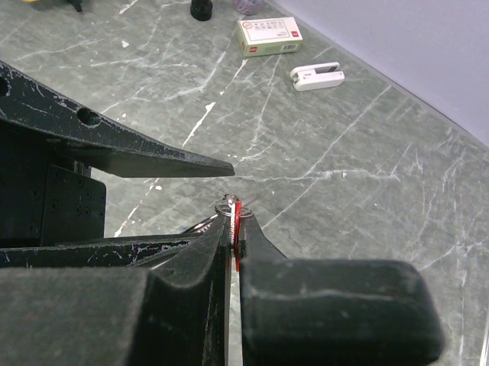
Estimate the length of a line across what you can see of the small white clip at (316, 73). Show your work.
True size: about 4.2 cm
Endpoints: (315, 65), (318, 88)
Size in the image = sqrt((318 - 315)^2 + (88 - 65)^2) = 23 px
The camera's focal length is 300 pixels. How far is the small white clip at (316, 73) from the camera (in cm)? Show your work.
Distance from the camera = focal length * true size / size in the image = 300 * 4.2 / 23 = 54.8 cm
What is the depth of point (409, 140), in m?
0.597
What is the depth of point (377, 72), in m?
0.636
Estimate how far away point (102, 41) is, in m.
0.493
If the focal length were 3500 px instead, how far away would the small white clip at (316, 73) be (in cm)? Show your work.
Distance from the camera = focal length * true size / size in the image = 3500 * 4.2 / 23 = 639.1 cm
